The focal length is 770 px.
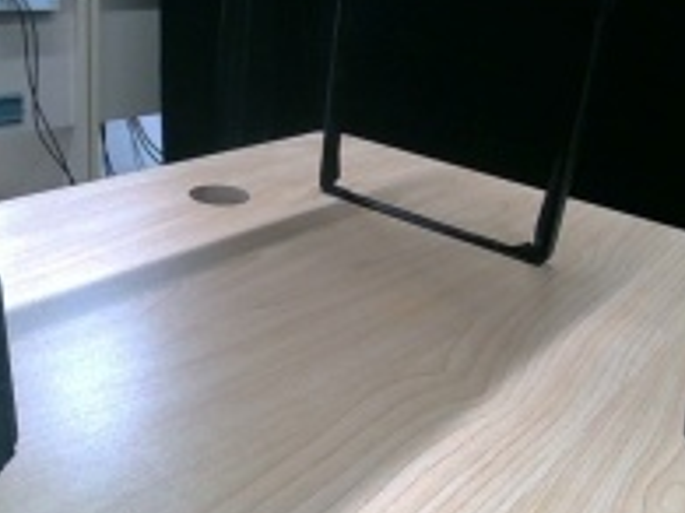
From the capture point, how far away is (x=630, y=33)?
3.843ft

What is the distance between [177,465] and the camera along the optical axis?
1.040 feet

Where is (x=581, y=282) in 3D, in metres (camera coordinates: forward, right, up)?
(0.563, 0.168, -0.019)

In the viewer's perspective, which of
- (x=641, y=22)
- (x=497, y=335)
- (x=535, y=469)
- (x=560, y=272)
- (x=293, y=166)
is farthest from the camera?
(x=641, y=22)

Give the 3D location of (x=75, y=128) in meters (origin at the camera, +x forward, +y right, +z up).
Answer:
(1.765, -0.637, 0.305)

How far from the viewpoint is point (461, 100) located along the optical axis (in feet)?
4.55

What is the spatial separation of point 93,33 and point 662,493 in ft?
5.42

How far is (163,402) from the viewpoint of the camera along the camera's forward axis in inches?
14.16

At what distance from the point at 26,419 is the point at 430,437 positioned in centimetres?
18.6

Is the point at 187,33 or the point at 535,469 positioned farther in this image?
the point at 187,33

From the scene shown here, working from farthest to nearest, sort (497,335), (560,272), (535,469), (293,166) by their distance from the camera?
(293,166), (560,272), (497,335), (535,469)

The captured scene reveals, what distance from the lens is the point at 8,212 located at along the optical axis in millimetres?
572

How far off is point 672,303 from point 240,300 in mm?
297

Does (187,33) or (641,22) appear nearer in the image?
(641,22)

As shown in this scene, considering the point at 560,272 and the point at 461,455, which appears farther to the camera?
the point at 560,272

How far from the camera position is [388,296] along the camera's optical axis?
0.50m

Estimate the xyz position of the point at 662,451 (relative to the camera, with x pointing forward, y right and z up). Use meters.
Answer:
(0.373, 0.149, -0.092)

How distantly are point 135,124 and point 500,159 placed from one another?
1045 mm

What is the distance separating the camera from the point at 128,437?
0.33 metres

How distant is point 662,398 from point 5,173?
80.51 inches

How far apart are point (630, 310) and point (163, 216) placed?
0.35m

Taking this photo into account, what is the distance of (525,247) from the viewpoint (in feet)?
1.93

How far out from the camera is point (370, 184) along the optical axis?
0.73 metres
